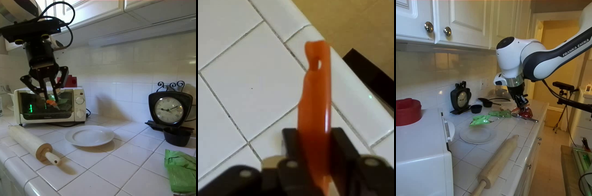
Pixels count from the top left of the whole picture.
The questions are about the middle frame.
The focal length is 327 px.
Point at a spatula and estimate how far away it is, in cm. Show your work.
Location: (318, 95)
Opposite edges: (297, 117), (330, 117)
Span in the image = 330 - 297 = 33 px
Physical span ≈ 1.6 cm
Depth = focal length * physical span / span in the image = 327 * 1.6 / 33 = 15.9 cm
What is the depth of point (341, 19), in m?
1.405
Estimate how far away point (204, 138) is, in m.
0.402
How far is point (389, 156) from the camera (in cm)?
34.9
